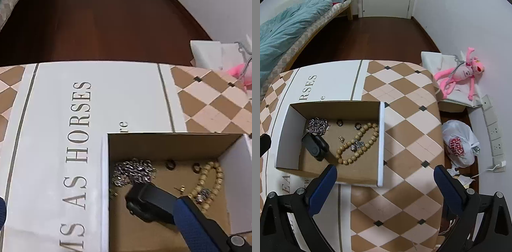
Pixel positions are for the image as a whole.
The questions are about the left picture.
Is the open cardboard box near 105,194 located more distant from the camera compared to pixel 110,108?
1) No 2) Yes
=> 1) No
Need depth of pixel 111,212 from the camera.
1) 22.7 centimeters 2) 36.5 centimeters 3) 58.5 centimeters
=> 1) 22.7 centimeters
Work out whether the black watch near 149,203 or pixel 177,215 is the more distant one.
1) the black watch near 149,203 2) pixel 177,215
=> 1) the black watch near 149,203
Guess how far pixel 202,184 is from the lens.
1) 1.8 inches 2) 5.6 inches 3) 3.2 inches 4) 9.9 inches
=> 4) 9.9 inches
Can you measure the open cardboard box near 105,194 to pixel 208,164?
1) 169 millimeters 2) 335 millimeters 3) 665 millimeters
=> 1) 169 millimeters
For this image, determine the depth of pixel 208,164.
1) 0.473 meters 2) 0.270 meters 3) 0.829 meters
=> 2) 0.270 meters
